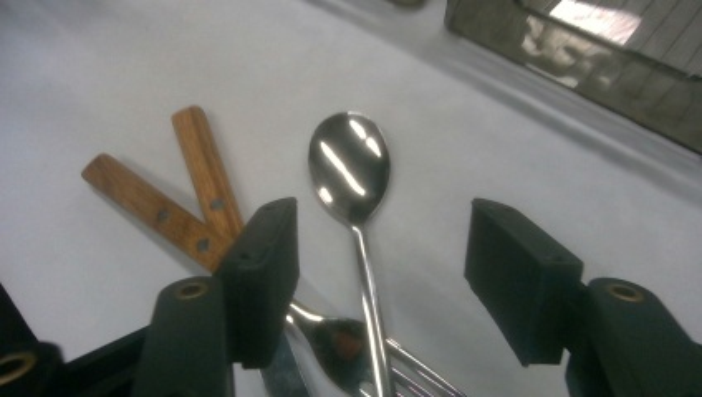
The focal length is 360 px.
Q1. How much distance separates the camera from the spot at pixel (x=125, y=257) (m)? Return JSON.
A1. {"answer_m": 0.162}

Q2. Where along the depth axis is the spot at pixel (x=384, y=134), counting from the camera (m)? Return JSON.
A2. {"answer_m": 0.177}

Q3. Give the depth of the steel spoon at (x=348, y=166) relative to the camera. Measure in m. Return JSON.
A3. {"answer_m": 0.160}

